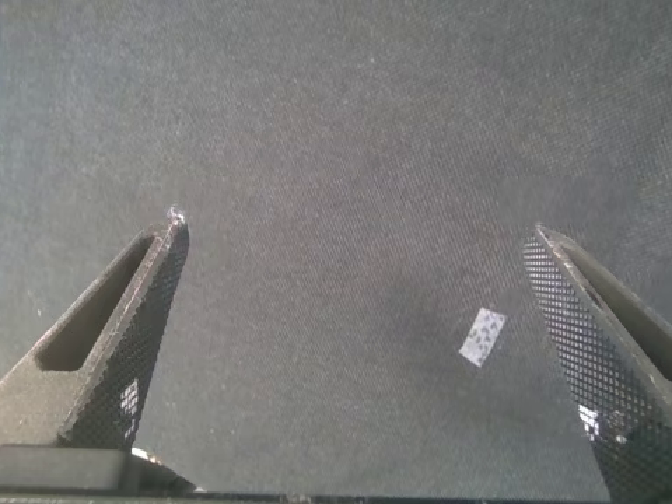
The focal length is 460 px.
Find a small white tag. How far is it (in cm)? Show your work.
Position in the image: (476, 349)
Opposite edges: (470, 360), (493, 312)
Size in the image = √((493 - 470)² + (360 - 312)²) = 53 px
True size ≈ 2.8 cm
Distance = focal length × true size / size in the image = 460 × 2.8 / 53 = 24.3 cm
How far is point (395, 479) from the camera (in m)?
0.265
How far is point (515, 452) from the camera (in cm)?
24.4
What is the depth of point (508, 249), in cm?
21.9
